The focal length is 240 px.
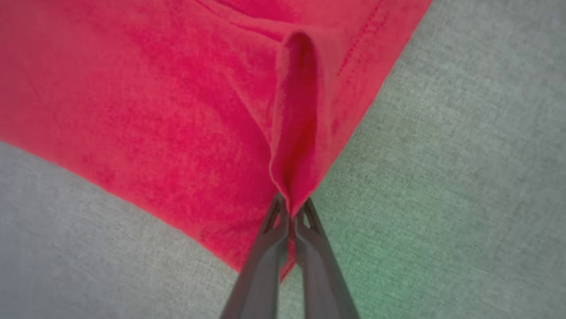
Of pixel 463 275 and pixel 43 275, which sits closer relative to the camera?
pixel 463 275

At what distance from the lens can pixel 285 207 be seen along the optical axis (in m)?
0.09

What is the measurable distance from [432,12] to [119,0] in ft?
0.45

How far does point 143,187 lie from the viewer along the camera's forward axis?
0.364 ft

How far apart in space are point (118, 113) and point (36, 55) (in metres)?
0.05

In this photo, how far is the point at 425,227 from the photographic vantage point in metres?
0.10

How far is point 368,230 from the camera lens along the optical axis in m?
0.10

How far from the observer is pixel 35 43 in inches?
4.49

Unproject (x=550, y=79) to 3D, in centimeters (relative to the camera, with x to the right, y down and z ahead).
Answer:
(11.3, -3.4, 9.3)

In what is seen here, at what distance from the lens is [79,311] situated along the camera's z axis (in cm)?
13.0

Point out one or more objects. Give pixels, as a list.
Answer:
- red cloth [296,128]

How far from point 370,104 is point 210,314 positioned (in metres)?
0.13

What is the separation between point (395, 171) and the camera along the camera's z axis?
9.9 cm

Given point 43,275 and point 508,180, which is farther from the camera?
point 43,275

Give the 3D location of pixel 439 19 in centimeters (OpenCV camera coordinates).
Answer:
(6.5, -5.8, 9.7)

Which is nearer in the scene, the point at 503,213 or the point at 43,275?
the point at 503,213

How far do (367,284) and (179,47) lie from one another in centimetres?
13.6

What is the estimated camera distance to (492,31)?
3.74 inches
